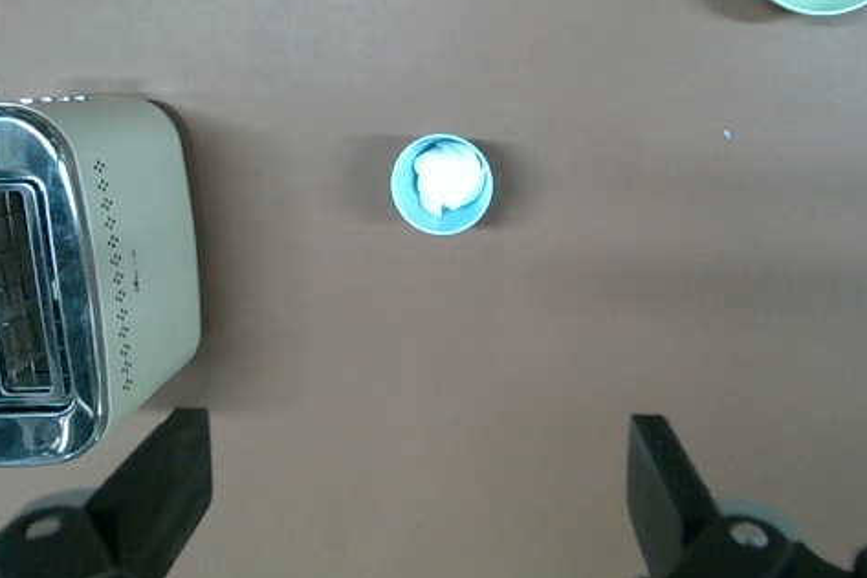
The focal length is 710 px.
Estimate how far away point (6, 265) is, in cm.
47.3
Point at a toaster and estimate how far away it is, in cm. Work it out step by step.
Pixel: (63, 195)
Edge pixels: (23, 100), (52, 460)
Size in pixels = √((52 - 23)² + (460 - 100)²) = 361 px
Actual size ≈ 24.7 cm
Distance = focal length × actual size / size in pixels = 710 × 24.7 / 361 = 48.6 cm
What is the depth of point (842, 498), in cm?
63.9
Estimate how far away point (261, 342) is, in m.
0.65
